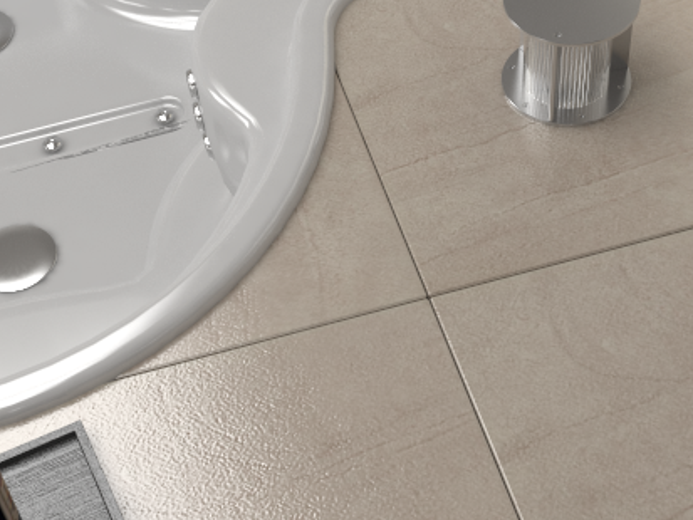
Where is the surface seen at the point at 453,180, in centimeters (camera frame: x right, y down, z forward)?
(12, -9, 168)

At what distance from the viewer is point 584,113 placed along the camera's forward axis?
1728 mm

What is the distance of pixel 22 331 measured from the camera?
2081 mm

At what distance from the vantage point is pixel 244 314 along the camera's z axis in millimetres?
1585

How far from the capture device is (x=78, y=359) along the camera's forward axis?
154cm

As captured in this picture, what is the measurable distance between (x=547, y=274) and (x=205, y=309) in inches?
14.3

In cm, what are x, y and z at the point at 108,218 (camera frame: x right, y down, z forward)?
(-41, -7, 252)

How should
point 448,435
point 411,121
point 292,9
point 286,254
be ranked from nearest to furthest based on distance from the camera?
point 448,435, point 286,254, point 411,121, point 292,9

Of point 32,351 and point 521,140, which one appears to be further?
point 32,351

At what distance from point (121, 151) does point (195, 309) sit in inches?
43.1

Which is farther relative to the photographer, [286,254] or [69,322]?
[69,322]

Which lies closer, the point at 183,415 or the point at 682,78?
the point at 183,415

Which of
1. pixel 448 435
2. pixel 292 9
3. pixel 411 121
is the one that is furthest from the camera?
pixel 292 9

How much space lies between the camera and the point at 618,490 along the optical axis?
1.43m

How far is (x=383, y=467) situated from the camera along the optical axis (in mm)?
1463

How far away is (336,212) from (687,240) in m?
0.38

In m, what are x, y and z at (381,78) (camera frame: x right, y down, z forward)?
(0.04, -0.22, 1.79)

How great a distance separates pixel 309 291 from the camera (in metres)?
1.60

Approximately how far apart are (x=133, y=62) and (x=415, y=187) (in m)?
1.21

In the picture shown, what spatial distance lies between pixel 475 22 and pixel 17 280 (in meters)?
0.98

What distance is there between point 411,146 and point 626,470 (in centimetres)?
47

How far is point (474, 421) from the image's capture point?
149 centimetres

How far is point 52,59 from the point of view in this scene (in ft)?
9.11
